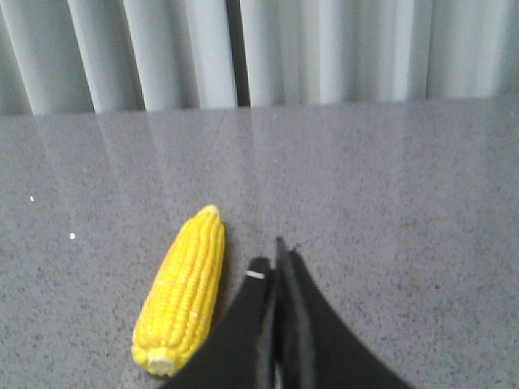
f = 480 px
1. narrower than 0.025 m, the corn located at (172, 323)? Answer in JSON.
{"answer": false}
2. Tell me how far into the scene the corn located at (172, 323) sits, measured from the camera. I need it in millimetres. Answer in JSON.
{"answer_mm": 326}
